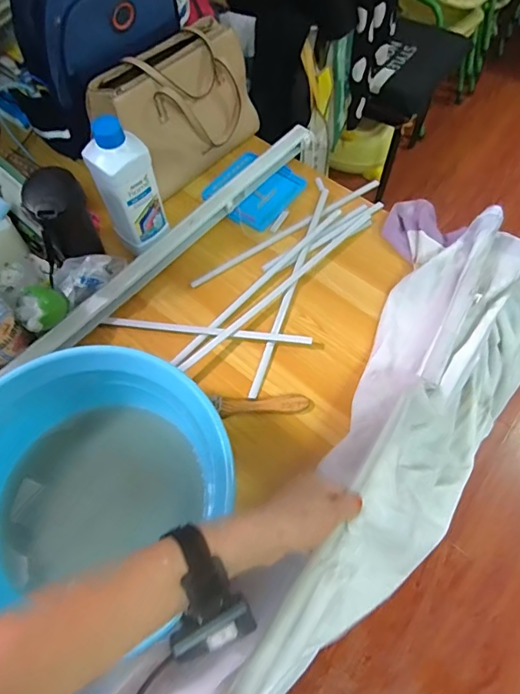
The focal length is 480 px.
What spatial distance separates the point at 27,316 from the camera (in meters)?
0.693

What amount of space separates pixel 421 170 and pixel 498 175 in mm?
290

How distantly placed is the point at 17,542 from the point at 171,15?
0.884m

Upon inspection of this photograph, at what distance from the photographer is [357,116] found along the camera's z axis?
130.0cm

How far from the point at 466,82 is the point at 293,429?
6.302 ft

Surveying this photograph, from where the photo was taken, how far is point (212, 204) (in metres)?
0.841

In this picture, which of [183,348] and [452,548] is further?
[452,548]

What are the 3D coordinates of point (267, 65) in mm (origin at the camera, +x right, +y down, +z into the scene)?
(15, -587, 1002)

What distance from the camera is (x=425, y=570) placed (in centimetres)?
124.2

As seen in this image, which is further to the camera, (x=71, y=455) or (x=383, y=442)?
(x=71, y=455)

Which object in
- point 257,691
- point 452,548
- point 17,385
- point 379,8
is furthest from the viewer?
point 452,548

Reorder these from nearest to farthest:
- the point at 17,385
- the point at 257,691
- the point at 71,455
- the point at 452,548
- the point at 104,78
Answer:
1. the point at 257,691
2. the point at 17,385
3. the point at 71,455
4. the point at 104,78
5. the point at 452,548

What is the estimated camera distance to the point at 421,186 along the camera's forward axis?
1820mm

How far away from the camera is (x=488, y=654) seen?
1162mm

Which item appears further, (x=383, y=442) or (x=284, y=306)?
(x=284, y=306)

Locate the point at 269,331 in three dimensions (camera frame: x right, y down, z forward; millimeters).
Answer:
(15, -25, 768)

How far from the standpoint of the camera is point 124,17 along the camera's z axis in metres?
0.768

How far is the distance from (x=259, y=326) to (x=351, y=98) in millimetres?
814

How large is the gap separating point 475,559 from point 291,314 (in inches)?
36.63

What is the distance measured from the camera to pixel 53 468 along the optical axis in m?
0.663

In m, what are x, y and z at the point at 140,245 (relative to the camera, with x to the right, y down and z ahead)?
(-0.200, -0.169, 0.804)

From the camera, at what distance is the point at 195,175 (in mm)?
907

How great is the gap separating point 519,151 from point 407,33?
694 millimetres
